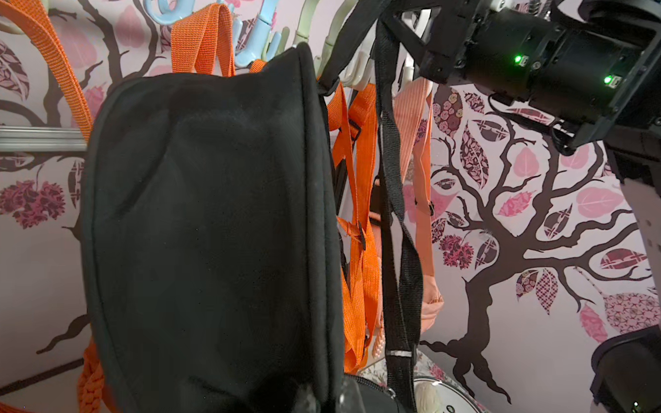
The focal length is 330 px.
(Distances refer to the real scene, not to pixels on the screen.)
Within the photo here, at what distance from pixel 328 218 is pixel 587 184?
0.76 m

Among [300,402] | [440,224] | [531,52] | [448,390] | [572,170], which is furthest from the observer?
[440,224]

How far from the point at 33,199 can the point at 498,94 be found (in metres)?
0.68

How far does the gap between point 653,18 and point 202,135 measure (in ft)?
0.92

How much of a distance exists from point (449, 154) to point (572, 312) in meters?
0.41

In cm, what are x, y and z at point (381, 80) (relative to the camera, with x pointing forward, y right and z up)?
(33.5, 5.0, 11.6)

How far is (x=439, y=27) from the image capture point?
269 millimetres

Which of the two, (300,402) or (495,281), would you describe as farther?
(495,281)

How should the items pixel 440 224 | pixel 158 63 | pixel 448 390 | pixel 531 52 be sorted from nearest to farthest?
pixel 531 52
pixel 158 63
pixel 448 390
pixel 440 224

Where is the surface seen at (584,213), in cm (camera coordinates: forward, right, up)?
(67.1, 50.1, -1.5)

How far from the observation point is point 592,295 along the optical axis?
2.210ft

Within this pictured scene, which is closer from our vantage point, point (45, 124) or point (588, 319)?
point (45, 124)

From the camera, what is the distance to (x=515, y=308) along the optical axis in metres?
0.77

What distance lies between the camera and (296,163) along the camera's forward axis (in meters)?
0.10

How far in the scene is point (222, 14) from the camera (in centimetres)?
24.8

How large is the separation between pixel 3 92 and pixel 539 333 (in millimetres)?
1054

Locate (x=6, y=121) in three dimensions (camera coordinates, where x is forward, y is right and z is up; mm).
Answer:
(468, -473, 115)

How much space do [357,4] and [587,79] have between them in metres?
0.20

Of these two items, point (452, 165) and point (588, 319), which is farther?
point (452, 165)

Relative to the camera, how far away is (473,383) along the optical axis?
843mm

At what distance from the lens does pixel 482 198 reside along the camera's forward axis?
79.1cm

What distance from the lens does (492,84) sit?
26.6 cm

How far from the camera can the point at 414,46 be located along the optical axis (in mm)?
306
